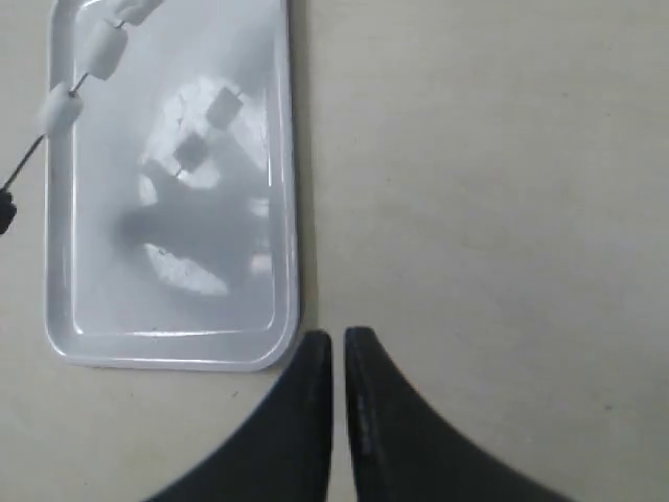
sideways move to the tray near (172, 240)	left 9.3 cm
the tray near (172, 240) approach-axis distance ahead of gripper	18.2 cm
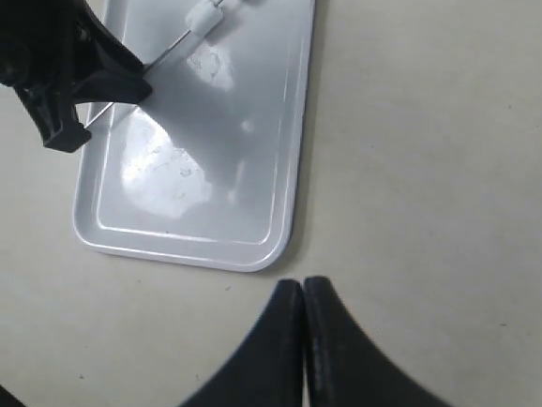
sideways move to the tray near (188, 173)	left 8.2 cm
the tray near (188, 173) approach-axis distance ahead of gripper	23.3 cm
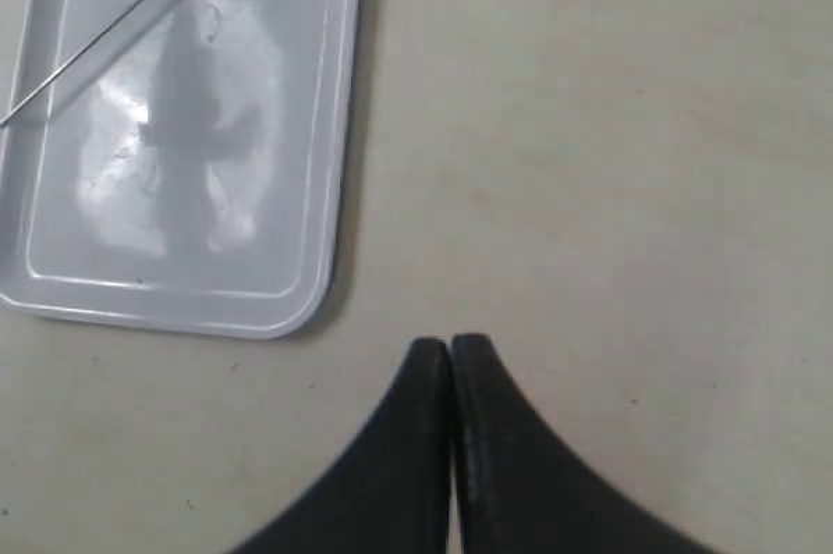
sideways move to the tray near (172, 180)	left 13.3 cm
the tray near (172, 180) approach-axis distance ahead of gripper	22.3 cm
